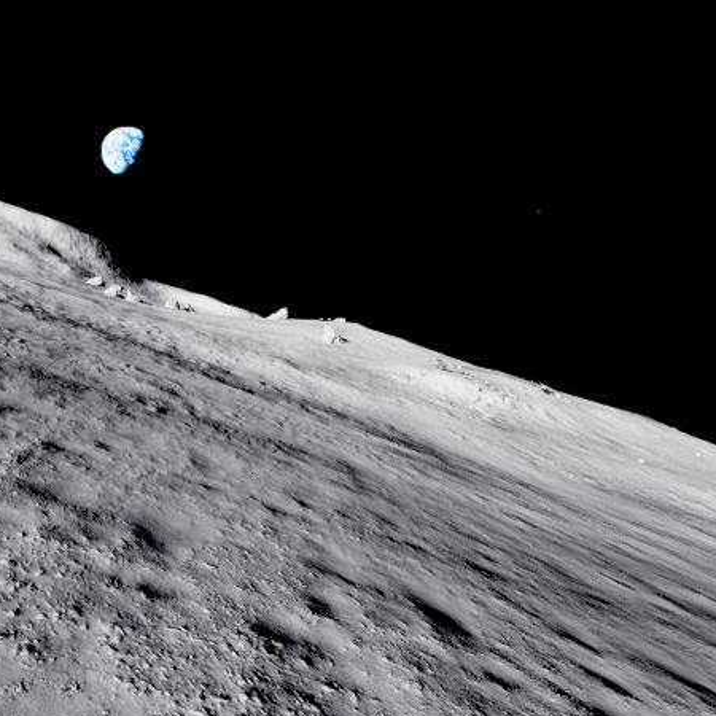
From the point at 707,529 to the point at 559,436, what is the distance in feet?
56.5

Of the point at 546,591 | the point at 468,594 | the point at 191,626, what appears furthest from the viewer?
the point at 546,591

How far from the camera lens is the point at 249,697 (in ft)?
13.2

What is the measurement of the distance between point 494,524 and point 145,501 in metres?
10.0

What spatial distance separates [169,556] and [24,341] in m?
16.5

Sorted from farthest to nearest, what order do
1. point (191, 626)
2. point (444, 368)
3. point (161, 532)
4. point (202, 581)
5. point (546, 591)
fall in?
1. point (444, 368)
2. point (546, 591)
3. point (161, 532)
4. point (202, 581)
5. point (191, 626)

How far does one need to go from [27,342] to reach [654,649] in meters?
20.8

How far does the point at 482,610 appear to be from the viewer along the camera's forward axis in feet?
25.3

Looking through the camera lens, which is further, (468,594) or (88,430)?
(88,430)

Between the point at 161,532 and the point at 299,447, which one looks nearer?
the point at 161,532

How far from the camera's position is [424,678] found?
524 cm

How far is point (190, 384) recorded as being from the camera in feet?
71.3

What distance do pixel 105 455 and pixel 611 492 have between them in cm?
3224

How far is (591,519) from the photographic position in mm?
21185

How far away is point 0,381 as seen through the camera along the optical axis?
11725 mm

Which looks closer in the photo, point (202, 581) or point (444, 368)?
point (202, 581)

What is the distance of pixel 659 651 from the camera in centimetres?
855

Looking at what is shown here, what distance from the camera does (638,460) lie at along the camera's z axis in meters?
46.6

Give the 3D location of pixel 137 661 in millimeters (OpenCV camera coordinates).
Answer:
(-1886, 2600, 3998)

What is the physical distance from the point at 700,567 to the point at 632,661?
13728 mm

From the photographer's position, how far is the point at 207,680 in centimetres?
406

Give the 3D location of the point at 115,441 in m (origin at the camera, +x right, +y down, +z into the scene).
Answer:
(-5.01, 1.75, 10.03)

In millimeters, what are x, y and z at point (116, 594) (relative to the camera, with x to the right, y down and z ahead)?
(-2475, 2434, 4846)
